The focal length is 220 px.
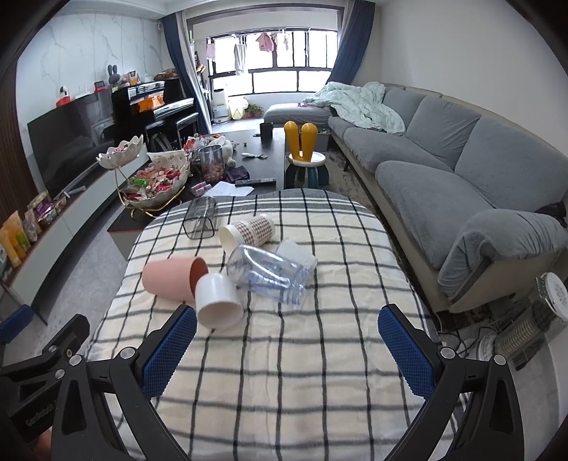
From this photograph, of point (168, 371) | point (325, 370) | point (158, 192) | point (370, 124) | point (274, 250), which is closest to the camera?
point (168, 371)

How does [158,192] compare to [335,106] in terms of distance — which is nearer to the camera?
[158,192]

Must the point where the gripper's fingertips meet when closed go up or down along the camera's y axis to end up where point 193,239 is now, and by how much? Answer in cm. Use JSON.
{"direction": "up", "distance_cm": 4.7}

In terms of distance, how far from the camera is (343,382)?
238 mm

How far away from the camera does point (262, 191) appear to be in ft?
2.509

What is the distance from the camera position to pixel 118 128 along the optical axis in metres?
1.645

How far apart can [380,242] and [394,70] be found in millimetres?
2949

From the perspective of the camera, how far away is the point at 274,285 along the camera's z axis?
0.305 meters

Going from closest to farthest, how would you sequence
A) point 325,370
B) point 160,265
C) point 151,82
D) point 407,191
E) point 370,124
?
point 325,370
point 160,265
point 407,191
point 370,124
point 151,82

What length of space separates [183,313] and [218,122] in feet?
15.916

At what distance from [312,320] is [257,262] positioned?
11.9 cm

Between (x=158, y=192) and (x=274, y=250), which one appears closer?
(x=274, y=250)

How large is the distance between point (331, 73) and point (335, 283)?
3.343 m

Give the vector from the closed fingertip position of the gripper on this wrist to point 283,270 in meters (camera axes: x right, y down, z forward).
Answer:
(-0.007, 0.001, 0.179)

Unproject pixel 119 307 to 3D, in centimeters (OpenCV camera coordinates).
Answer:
(-31.8, 12.0, 31.2)

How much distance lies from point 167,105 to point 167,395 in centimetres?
275.9

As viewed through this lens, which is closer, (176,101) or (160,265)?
(160,265)

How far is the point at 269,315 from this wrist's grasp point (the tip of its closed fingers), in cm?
20.5

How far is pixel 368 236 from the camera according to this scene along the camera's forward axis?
1.458 ft

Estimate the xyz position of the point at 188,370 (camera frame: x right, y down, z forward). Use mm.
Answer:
(-139, 177, 248)

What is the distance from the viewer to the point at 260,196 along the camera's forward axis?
22.31 inches

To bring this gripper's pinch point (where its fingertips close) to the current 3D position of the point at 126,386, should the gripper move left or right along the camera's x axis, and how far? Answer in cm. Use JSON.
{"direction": "left", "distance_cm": 5.3}

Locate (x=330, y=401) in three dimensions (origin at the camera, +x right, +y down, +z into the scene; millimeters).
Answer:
(54, 199, 220)

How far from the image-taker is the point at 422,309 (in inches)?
12.23

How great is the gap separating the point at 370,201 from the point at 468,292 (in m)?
1.074

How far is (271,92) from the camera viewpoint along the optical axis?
149.58 inches

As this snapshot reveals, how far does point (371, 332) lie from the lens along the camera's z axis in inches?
11.46
